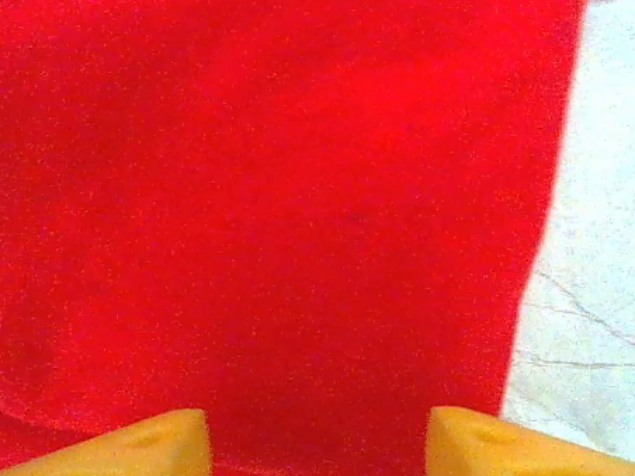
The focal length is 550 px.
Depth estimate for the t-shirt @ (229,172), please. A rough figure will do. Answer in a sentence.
From the lens, the t-shirt @ (229,172) is about 12 centimetres away.
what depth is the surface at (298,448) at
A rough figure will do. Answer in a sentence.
The surface at (298,448) has a depth from the camera of 13 centimetres.
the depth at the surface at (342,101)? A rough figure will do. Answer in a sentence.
The picture puts the surface at (342,101) at a depth of 12 centimetres.
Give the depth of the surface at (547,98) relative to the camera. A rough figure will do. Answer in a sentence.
Judging by eye, the surface at (547,98) is 12 centimetres from the camera.
